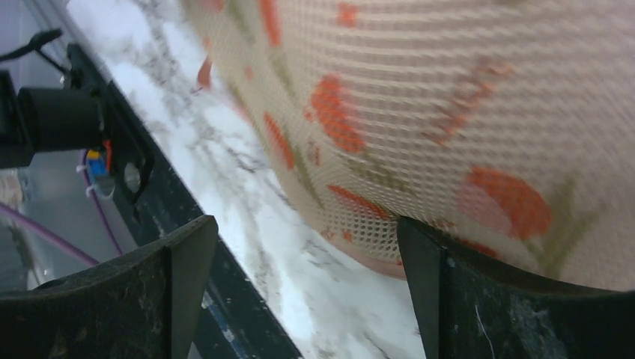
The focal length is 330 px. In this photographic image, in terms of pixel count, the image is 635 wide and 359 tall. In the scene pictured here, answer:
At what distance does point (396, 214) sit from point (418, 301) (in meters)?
0.036

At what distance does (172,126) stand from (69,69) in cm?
20.0

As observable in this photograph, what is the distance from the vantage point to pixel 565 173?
0.085 meters

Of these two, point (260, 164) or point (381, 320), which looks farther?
point (260, 164)

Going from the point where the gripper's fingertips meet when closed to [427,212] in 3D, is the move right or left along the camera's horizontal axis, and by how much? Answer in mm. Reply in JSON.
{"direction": "right", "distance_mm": 46}

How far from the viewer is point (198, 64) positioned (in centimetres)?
23.6

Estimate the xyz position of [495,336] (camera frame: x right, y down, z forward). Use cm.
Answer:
(3.7, 3.3, 6.8)

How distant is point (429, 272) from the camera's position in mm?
107

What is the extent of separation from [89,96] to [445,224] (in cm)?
36.0

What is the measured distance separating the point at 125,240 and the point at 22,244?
1931mm

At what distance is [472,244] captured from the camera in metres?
0.117

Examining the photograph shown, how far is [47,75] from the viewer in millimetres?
439

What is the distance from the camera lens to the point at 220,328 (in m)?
0.272

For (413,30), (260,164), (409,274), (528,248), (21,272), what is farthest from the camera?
(21,272)

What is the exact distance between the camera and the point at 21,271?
1.652 metres

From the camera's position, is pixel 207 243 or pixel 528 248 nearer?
pixel 528 248

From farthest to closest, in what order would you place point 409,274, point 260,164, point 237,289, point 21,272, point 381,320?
1. point 21,272
2. point 237,289
3. point 260,164
4. point 381,320
5. point 409,274

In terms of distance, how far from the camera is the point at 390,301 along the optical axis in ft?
0.559

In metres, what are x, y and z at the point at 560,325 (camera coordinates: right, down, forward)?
(0.039, 0.023, 0.052)

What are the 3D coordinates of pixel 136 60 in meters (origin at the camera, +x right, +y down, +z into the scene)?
(-0.166, -0.110, 0.291)

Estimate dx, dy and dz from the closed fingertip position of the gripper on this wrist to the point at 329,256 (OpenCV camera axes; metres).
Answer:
(0.012, 0.026, 0.042)

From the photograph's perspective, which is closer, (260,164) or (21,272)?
(260,164)

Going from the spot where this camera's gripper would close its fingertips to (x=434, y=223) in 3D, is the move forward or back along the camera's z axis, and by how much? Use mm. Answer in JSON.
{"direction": "back", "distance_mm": 27}

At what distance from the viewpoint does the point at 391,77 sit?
91 millimetres

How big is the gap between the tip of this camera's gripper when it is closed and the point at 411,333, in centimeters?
8.3

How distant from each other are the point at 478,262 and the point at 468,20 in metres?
0.063

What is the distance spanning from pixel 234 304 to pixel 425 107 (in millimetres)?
231
